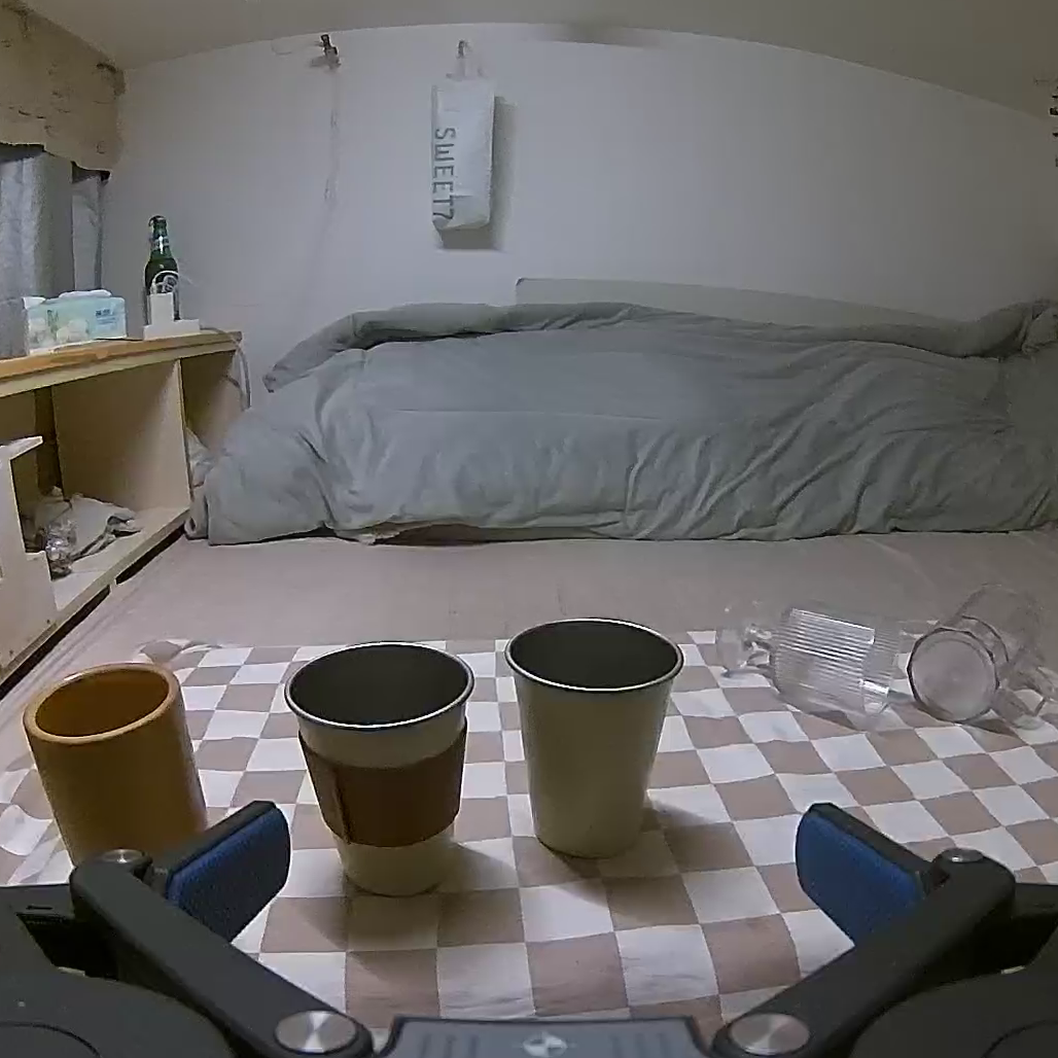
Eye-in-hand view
teleop here, will the steel cup seen at (594, 734) fit between the pads at 0.14 metres open? Answer yes or no.
Answer: yes
If you stretched a string from the mug seen at (967, 667) straight to the grey duvet seen at (679, 425), how long would it be? Give it in metres. Number only.
Answer: 0.809
What is the true length of the steel cup seen at (594, 734), not its size in pixels? Give it in metres. Number only.
Answer: 0.121
Say how far the orange cup seen at (113, 754) is from the brown sleeve seen at (390, 805). Give it in metres. Number only.
Answer: 0.120
